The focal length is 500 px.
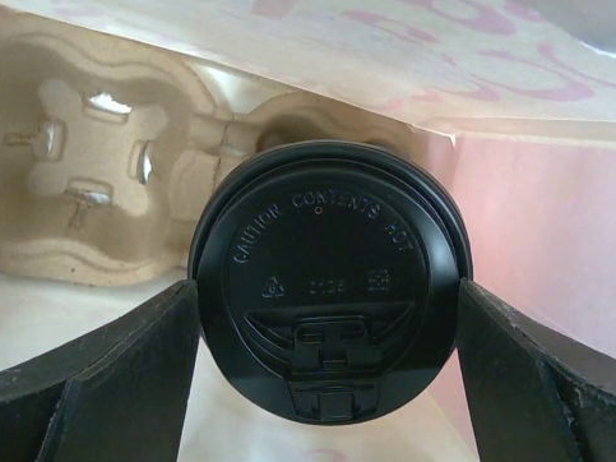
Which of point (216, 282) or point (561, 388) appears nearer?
point (561, 388)

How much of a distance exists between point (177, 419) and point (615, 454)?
3.80 inches

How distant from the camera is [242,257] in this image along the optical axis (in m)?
0.14

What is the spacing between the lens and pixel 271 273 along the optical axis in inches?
5.72

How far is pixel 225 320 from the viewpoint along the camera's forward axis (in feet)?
0.48

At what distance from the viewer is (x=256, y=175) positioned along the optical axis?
14.4cm

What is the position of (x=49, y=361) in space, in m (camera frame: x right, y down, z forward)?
(-0.045, 0.023, 0.089)

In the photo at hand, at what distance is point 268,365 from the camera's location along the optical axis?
0.478ft

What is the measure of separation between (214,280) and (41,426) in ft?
0.26

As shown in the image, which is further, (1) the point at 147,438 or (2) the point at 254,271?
(2) the point at 254,271

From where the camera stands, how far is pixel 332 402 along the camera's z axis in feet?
0.48

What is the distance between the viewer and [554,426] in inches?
3.13

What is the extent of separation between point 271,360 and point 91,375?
0.07m

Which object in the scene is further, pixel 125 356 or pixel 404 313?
pixel 404 313

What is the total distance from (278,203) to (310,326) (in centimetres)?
3.6

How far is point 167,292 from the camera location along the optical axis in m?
0.13

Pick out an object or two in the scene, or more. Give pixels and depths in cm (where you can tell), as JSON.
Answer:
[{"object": "takeout coffee", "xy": [328, 275], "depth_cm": 14.5}, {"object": "cardboard cup carrier", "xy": [68, 172]}]

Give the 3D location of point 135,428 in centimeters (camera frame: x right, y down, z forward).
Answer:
(-3.3, 3.8, 9.9)
